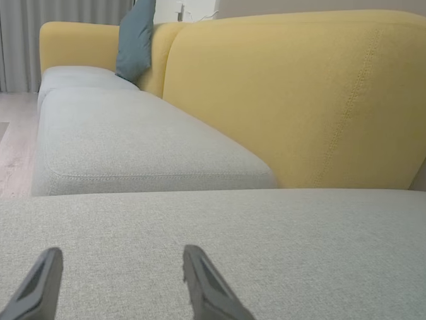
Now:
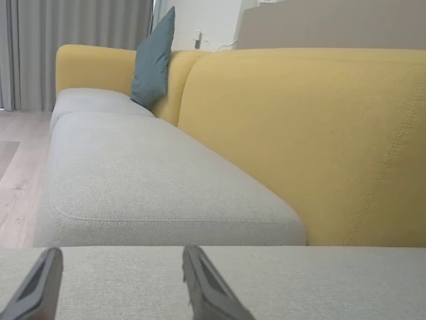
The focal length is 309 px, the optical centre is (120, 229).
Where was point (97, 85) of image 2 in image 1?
[82, 62]
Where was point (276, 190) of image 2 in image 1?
[252, 149]
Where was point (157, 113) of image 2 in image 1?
[142, 86]
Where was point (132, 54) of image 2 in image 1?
[115, 29]
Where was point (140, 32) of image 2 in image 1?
[123, 7]
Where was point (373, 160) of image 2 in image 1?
[333, 112]
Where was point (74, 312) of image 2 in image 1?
[72, 230]
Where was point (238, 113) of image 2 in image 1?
[217, 80]
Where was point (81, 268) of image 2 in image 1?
[75, 204]
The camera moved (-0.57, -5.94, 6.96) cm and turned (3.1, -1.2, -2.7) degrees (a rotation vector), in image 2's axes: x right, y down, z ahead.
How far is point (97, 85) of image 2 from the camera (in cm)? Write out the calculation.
Same point in image 1: (82, 62)
Lens distortion: small
With the camera's turn undone = (82, 62) rotated by (-3.1, 1.2, 2.7) degrees = (97, 82)
Disparity in y = 82 - 85 = -3 px, too small to triangulate
Depth by eye ≈ 254.2 cm
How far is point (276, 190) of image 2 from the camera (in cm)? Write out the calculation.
Same point in image 1: (252, 149)
Lens distortion: small
With the camera's turn undone = (252, 149) rotated by (-3.1, 1.2, 2.7) degrees = (261, 172)
Disparity in y = 172 - 190 = -18 px
Pixels from centre = 172 - 229 = -57 px
Depth = (focal length * move down - pixels from centre * move ahead) / disparity = (309 * (-5.94) - (-57) * 6.96) / (-18) = (-1835.46 - (-396.72)) / (-18) = -1438.74 / (-18) = 79.9 cm
